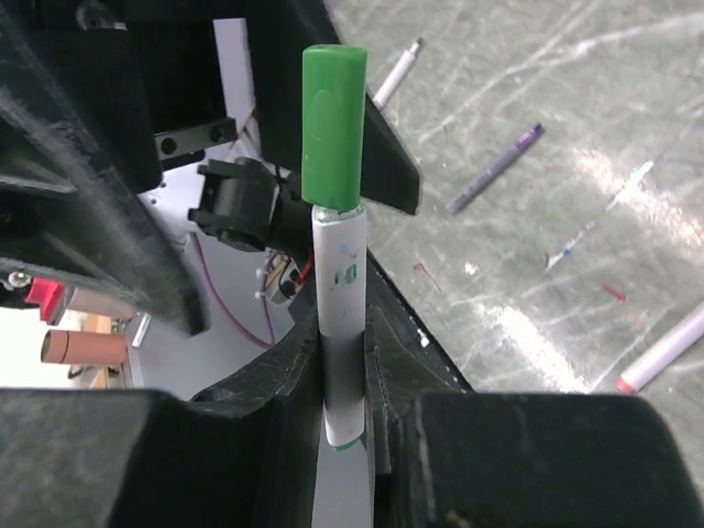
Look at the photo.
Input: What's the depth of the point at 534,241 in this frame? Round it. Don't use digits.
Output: fourteen inches
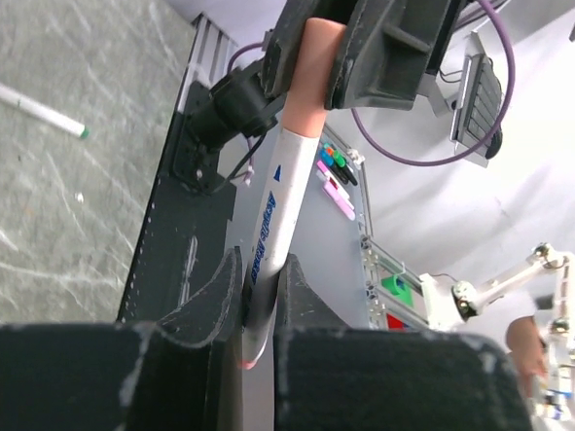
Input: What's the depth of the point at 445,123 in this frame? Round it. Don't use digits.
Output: forty-two inches
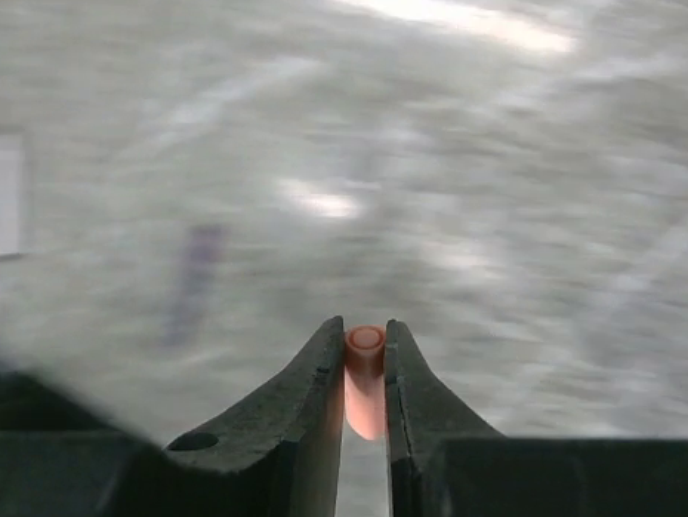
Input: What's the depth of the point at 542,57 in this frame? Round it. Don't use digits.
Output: eleven inches
